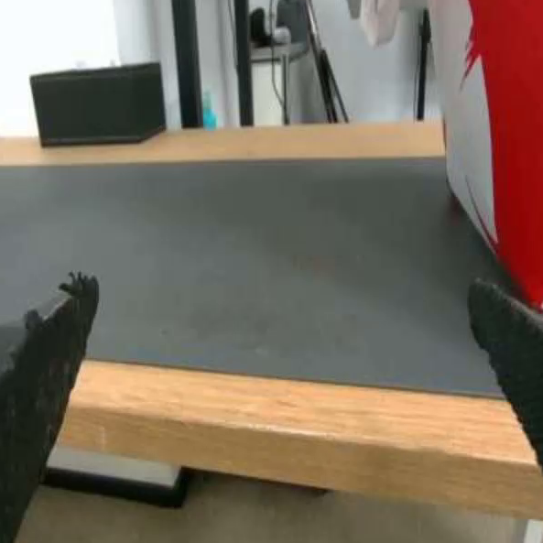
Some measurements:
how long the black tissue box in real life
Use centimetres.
Probably 22.9 cm.
